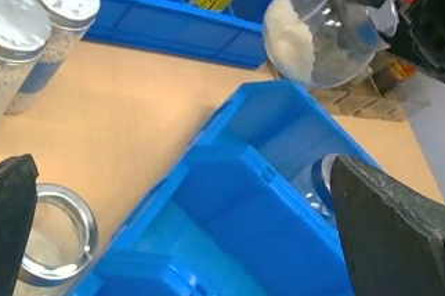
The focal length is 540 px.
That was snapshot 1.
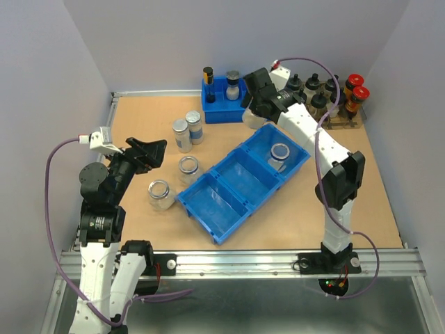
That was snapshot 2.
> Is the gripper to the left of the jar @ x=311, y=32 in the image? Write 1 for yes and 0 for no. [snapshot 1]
1
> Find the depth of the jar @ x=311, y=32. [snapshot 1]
about 44.9 centimetres
